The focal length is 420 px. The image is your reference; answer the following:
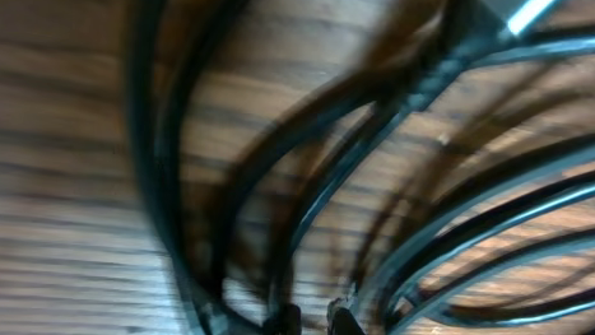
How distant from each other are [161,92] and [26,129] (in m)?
0.023

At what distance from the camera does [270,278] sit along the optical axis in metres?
0.097

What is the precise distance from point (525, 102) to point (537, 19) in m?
0.018

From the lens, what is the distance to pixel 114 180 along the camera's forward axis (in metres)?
0.078

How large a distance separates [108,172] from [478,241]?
82mm

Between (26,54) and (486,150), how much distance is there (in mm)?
86

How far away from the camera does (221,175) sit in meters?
0.081

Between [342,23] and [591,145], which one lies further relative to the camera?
[591,145]

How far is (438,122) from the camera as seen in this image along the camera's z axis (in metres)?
0.082

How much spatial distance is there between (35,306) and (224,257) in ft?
0.141

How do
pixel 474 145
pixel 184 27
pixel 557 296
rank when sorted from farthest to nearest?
pixel 557 296 > pixel 474 145 > pixel 184 27

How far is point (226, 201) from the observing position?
8.4 centimetres

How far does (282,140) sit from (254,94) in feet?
0.035

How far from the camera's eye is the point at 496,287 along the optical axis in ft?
0.370

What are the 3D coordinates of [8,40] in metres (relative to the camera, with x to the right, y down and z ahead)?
(-0.043, -0.019, 0.063)

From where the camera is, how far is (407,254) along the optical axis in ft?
0.327

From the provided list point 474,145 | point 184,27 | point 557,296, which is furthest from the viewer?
point 557,296

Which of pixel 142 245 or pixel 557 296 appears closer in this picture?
pixel 142 245

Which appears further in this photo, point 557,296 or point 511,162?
point 557,296

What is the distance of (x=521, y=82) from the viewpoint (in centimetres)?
7.9

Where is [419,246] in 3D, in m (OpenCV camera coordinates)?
(0.030, 0.019, 0.099)

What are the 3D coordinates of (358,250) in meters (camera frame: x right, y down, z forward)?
(0.015, 0.020, 0.098)

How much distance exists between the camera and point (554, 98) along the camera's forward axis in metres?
0.083
